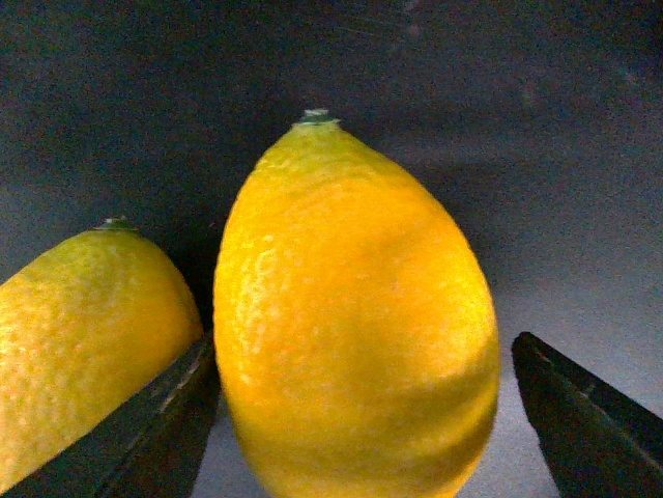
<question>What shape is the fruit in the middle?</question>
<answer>Oval, narrowing at the top</answer>
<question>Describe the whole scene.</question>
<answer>Two yellow fruits that look like lemons are seen up close, one in the middle and the other partly cut off at the left edge. Dark gripper fingers reach in from the lower left and lower right, on either side of the middle fruit. The background is a plain, dark surface.</answer>
<question>Which is nearer in depth, the lemon near (356,310) or pixel (102,84)?</question>
<answer>lemon near (356,310)</answer>
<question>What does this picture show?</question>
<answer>It shows a close-up of two yellow, lemon-like fruits against a dark surface, with dark gripper fingers on either side of the middle one.</answer>
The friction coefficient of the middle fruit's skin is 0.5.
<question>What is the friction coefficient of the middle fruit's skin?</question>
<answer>0.5</answer>
<question>Which is further off, pixel (31,352) or pixel (510,275)?</question>
<answer>pixel (510,275)</answer>
